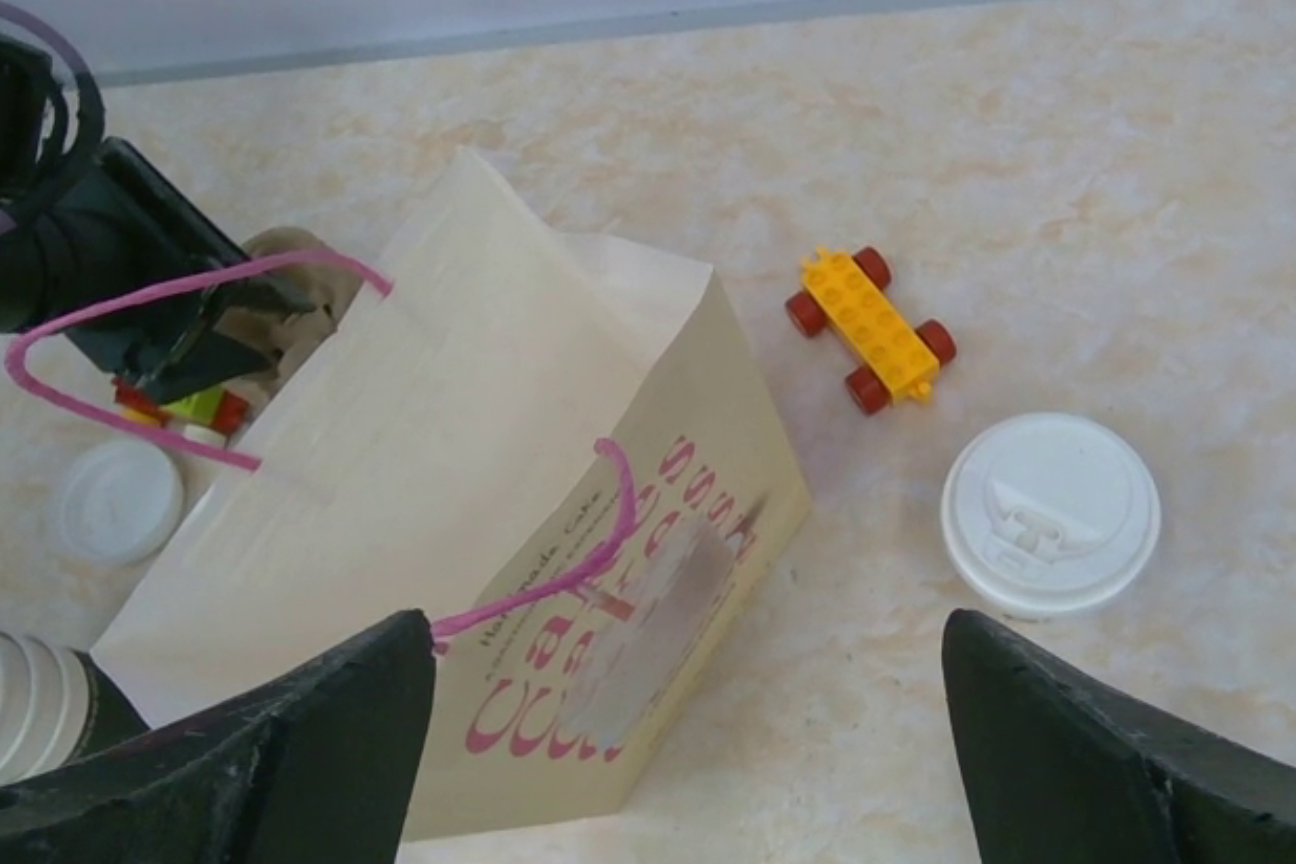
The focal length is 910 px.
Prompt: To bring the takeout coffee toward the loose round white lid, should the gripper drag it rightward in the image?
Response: No.

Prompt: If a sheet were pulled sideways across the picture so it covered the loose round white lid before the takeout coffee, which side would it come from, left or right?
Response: Left.

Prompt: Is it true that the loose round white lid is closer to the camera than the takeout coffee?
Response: No.

